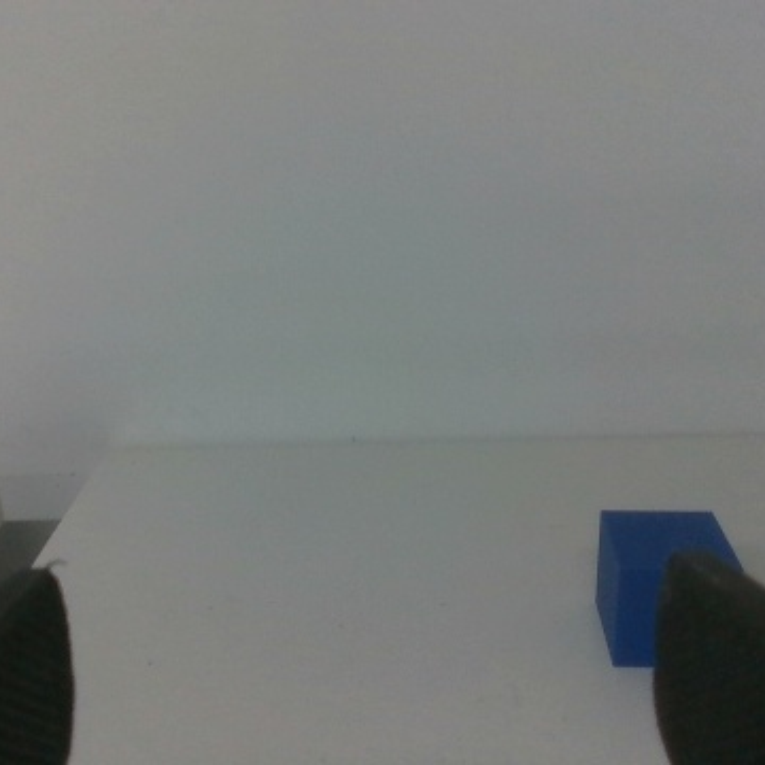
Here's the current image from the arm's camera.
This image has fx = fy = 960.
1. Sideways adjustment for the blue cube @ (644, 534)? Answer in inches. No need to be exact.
Roughly 5 inches right.
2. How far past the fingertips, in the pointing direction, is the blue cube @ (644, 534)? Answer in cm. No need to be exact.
Estimated 28 centimeters.
